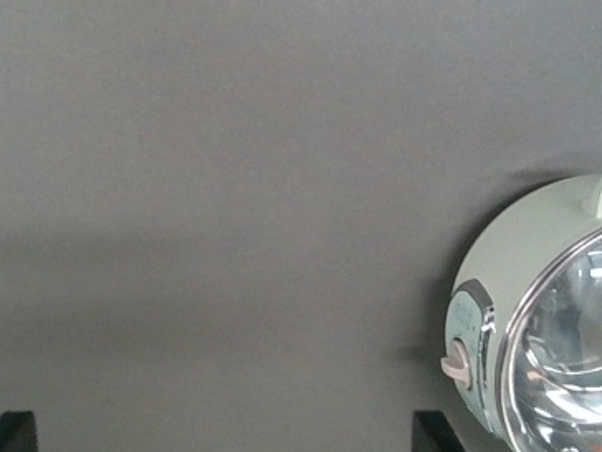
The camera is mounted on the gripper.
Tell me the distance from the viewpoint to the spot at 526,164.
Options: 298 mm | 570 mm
570 mm
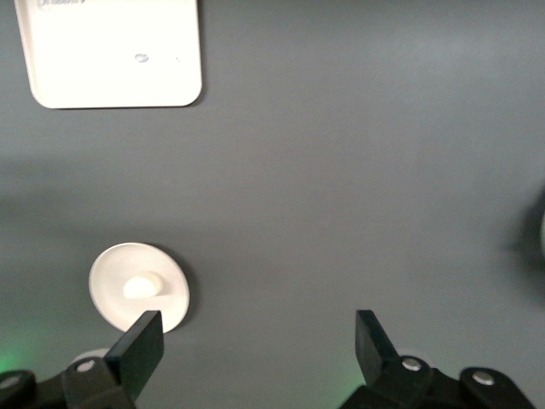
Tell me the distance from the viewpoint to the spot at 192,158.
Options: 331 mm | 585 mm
585 mm
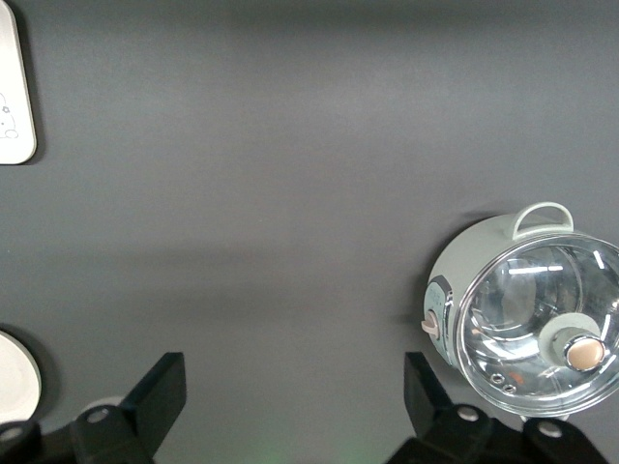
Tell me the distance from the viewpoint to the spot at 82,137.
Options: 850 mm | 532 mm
532 mm
